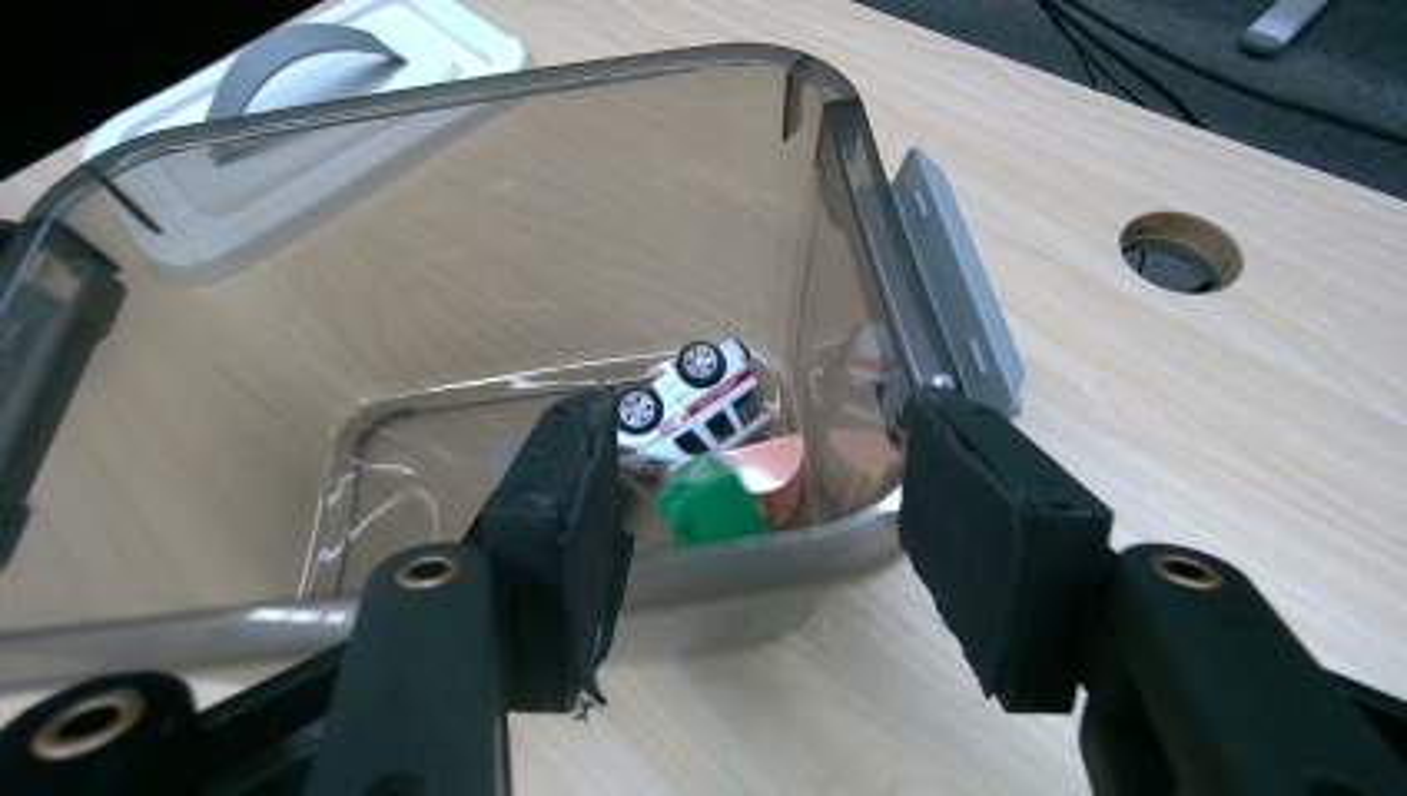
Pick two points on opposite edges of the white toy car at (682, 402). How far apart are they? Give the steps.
Physical span ≈ 3.1 cm
Edges: (670, 368), (700, 452)
Span in the image = √((700 − 670)² + (452 − 368)²) = 89 px
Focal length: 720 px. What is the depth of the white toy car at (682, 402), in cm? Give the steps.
Distance = focal length × physical span / span in the image = 720 × 3.1 / 89 = 25.1 cm
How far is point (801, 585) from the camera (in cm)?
13.1
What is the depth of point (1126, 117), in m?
0.370
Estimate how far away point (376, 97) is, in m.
0.224
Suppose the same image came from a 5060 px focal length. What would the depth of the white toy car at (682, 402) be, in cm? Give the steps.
Distance = focal length × physical span / span in the image = 5060 × 3.1 / 89 = 176.2 cm
